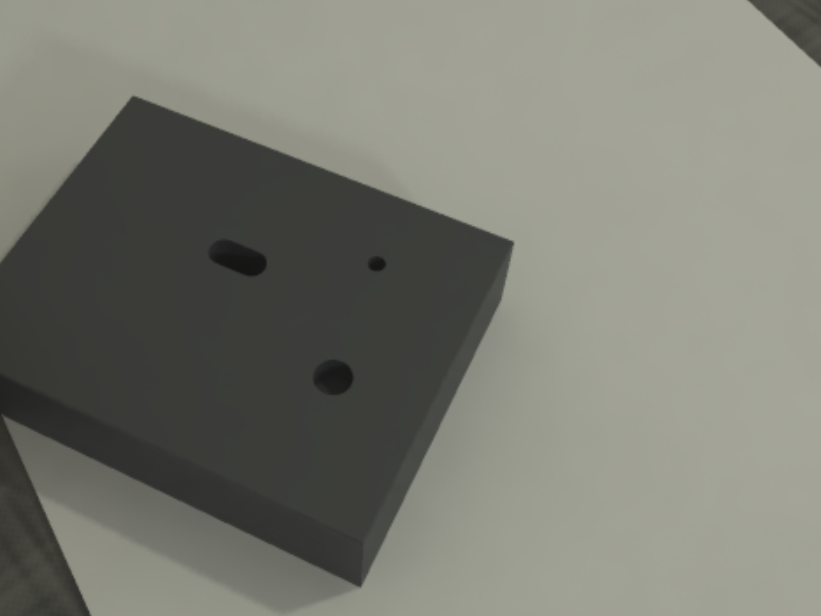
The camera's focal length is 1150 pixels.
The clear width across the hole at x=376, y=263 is 4 millimeters.
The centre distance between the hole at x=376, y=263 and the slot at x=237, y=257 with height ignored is 34 millimeters.
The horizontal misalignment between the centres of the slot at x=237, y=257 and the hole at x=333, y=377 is 41 millimeters.
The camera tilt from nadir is 32 deg.
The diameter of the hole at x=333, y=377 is 9 millimeters.
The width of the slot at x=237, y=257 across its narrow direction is 8 millimeters.
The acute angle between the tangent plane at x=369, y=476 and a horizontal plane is 0 deg.
